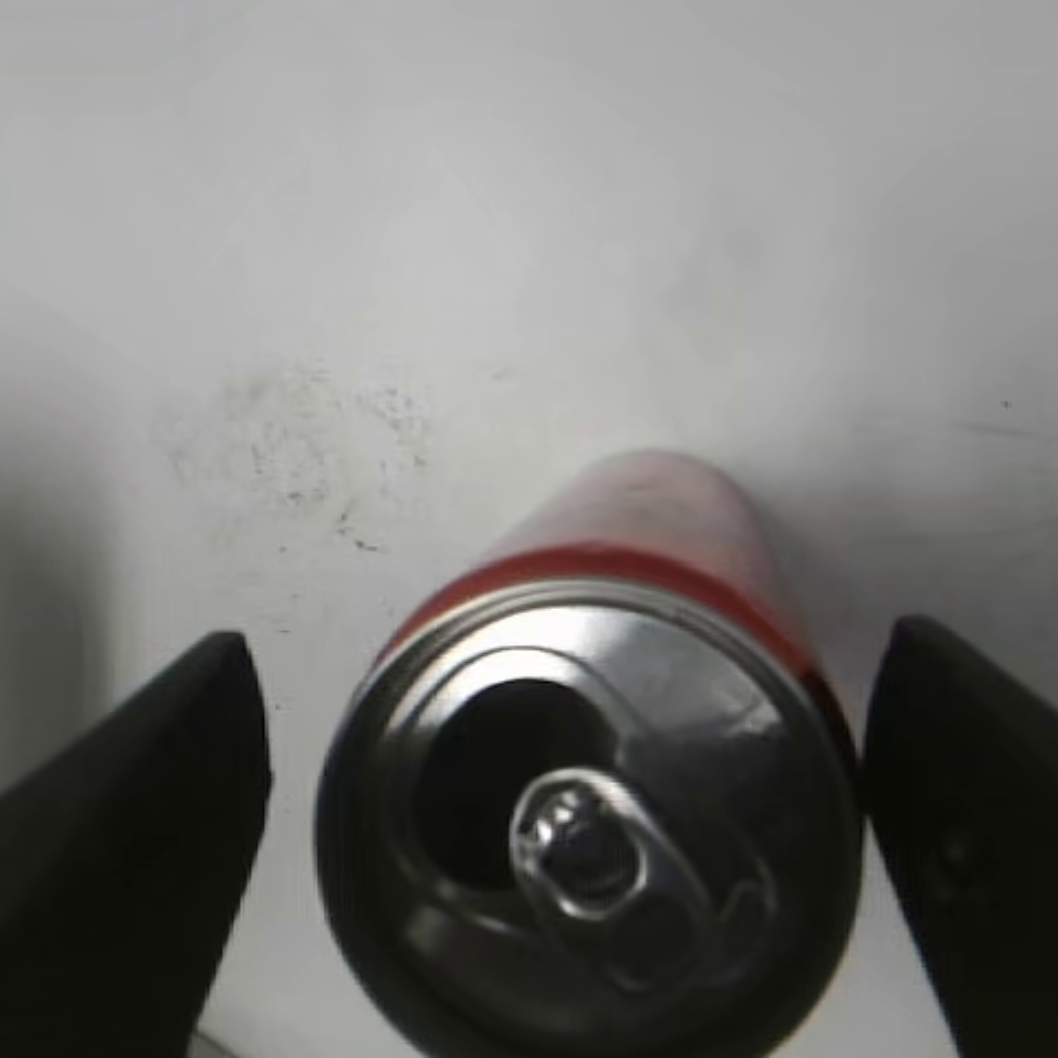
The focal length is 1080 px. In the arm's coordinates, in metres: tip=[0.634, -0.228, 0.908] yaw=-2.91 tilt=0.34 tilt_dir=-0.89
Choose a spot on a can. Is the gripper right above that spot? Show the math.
Can: at (591, 832)
Where the gripper would land: (569, 715)
Gap right in the image ≈ 0.004 m
Gap up in the image ≈ -0.008 m
Image right, in the arm's axes = (cos(yaw), sin(yaw)) = (cos(-2.91), sin(-2.91)) = (-0.973, -0.230)
Image up, in the arm's axes = (-sin(yaw), cos(yaw)) = (0.230, -0.973)
Move = gap right · image right + gap up · image up = 0.004 · (-0.973, -0.230) + (-0.008) · (0.230, -0.973) = (-0.006, 0.007) m
Goal = tip + move = (0.634, -0.228) + (-0.006, 0.007) = (0.628, -0.221) m
Length of the move = √((-0.006)² + 0.007²) = 0.009 m
Lined up (within 0.02 m)? 0.009 < 0.02, so yes
